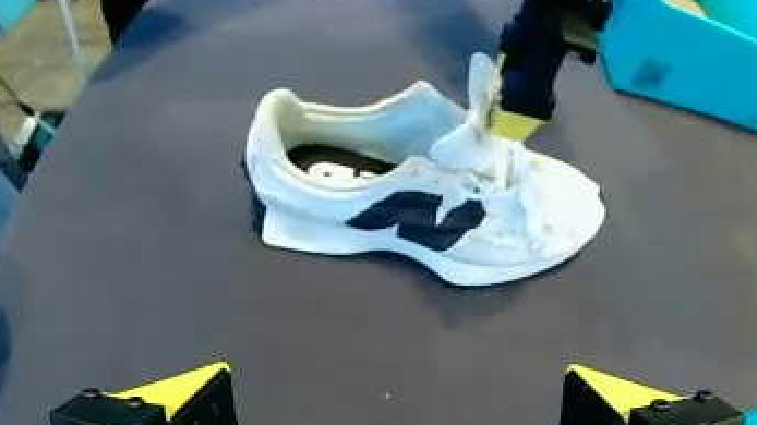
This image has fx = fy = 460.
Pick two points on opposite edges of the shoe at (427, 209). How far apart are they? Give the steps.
Actual size ~ 14.5 cm
Endpoints: (407, 89), (439, 276)
Size in pixels = sqrt((439 - 407)**2 + (276 - 89)**2) = 190 px
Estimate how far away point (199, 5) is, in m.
0.54
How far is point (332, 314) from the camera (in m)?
0.34
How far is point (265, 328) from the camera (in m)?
0.33
